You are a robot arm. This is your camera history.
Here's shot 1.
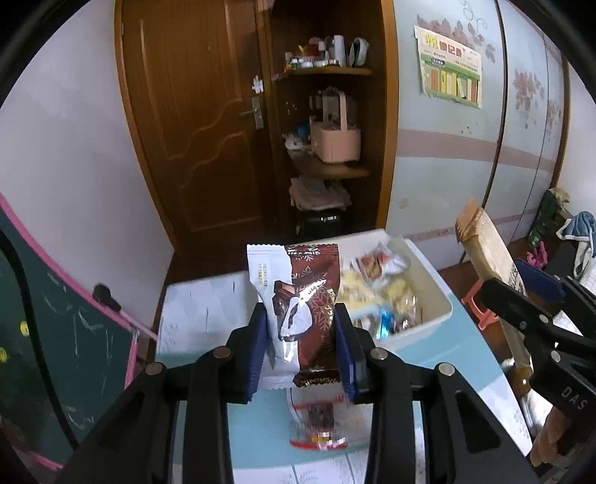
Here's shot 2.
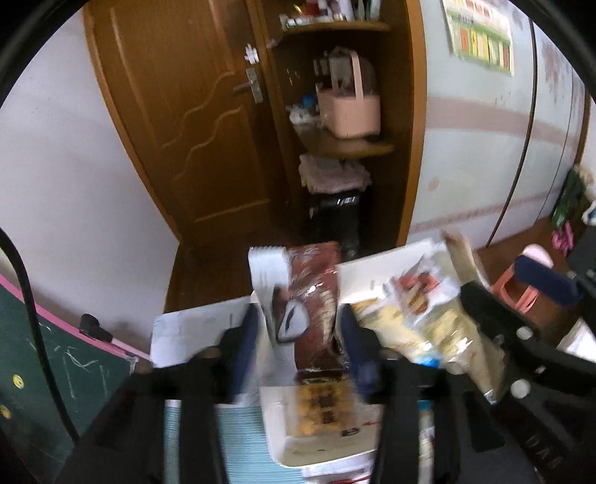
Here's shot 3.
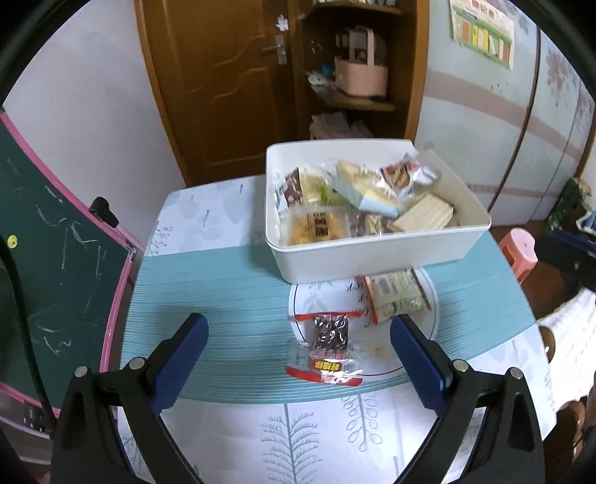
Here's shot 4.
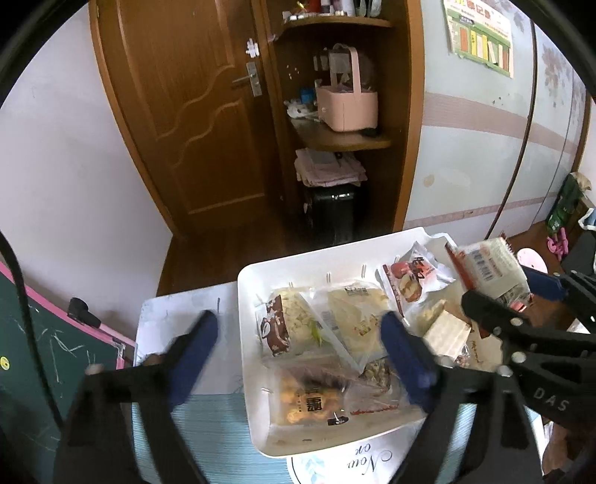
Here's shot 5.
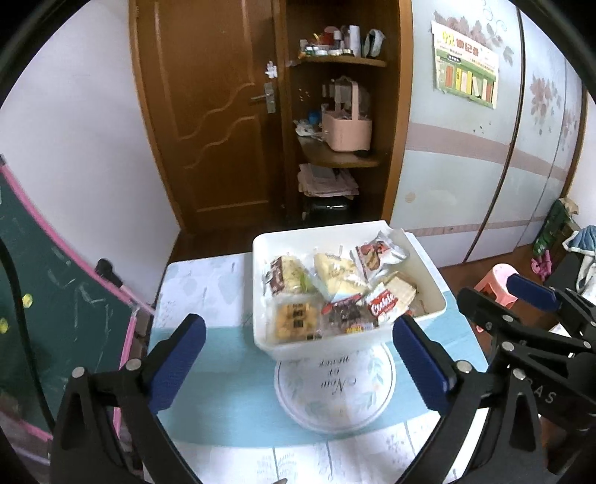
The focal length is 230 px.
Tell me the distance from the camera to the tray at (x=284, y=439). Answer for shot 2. Approx. 20.0 centimeters
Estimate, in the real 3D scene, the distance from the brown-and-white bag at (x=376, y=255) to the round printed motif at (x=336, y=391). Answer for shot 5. Approx. 27.1 centimeters
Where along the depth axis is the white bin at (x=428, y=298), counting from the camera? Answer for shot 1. Approx. 37.2 centimeters
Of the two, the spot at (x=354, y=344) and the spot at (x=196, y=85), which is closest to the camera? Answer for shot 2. The spot at (x=354, y=344)
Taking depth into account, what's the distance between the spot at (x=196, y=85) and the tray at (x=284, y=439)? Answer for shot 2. Approx. 129.6 centimeters
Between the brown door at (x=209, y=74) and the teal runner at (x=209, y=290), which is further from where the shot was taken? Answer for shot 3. The brown door
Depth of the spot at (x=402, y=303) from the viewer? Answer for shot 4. Approx. 30.6 centimeters
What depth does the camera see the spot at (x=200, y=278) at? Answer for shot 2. Approx. 131.5 centimeters
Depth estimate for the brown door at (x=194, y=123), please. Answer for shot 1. Approx. 107.5 centimeters
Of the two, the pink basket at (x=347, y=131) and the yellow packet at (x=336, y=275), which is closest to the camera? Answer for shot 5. The yellow packet
